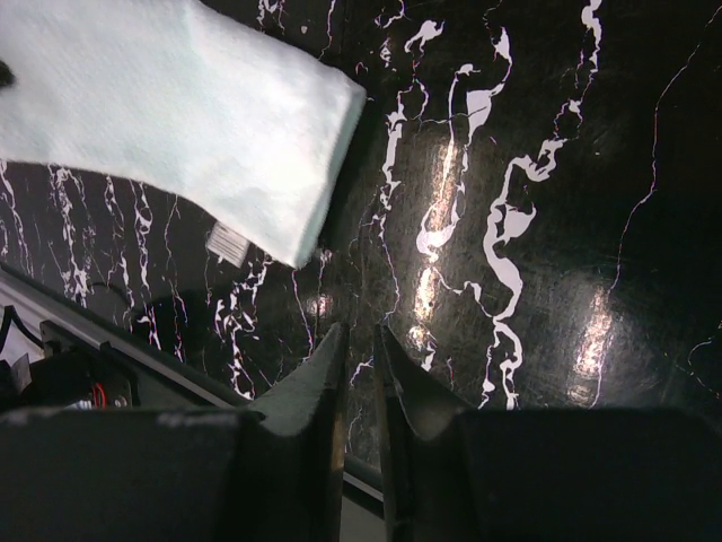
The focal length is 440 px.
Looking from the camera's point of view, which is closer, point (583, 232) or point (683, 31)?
point (683, 31)

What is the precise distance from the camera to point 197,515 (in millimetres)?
30

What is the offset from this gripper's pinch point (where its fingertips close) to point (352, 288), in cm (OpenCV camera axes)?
(-0.7, -1.1, 14.6)

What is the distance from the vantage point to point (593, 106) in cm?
19.8

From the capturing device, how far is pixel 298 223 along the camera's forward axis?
28.4 cm

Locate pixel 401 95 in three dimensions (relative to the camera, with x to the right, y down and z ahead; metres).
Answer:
(0.020, -0.100, 0.245)

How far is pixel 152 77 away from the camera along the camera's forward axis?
0.896 feet

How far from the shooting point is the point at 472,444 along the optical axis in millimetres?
34

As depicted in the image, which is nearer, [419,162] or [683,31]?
[683,31]

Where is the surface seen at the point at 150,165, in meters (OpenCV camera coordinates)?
(-0.147, -0.075, 0.299)

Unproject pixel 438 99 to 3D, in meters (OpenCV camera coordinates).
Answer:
(0.039, -0.094, 0.234)

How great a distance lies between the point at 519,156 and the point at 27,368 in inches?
21.14

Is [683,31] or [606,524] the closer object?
[606,524]

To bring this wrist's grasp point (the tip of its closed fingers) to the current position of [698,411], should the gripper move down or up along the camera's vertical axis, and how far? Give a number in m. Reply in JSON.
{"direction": "down", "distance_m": 0.044}

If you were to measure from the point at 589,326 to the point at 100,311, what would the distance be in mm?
491

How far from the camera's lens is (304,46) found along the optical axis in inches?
10.61

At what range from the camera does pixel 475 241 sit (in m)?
0.243

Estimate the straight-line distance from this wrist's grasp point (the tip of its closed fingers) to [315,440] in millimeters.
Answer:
87

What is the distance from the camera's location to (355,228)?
283 millimetres

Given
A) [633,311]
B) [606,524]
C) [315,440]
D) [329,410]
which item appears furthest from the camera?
[633,311]

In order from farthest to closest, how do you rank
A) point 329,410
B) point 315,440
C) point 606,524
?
point 329,410
point 315,440
point 606,524

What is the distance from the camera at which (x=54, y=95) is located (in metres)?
0.265

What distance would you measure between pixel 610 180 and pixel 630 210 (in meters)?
0.016

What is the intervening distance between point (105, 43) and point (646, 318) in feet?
1.096

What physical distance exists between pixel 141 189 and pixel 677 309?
15.96 inches

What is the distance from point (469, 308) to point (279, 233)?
131 mm

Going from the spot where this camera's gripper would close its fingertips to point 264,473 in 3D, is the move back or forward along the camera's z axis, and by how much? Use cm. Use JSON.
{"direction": "back", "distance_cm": 10.3}
